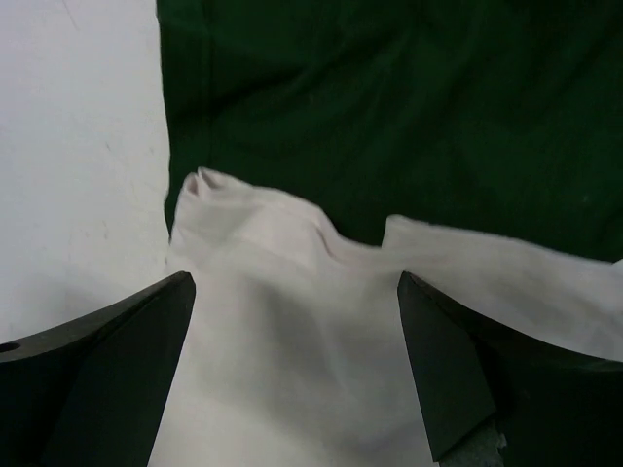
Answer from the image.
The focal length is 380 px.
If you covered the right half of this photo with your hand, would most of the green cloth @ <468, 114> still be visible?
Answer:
no
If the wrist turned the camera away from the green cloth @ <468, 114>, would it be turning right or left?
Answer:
left
